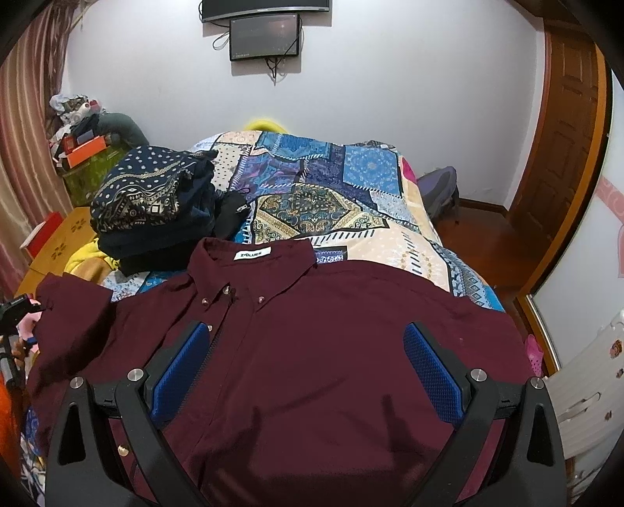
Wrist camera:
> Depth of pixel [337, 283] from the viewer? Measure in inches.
11.5
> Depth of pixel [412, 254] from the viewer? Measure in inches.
12.9
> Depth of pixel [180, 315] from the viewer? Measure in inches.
11.4
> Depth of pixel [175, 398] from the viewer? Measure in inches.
2.7
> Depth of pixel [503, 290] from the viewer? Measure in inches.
39.5
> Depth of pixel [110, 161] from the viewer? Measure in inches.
42.9
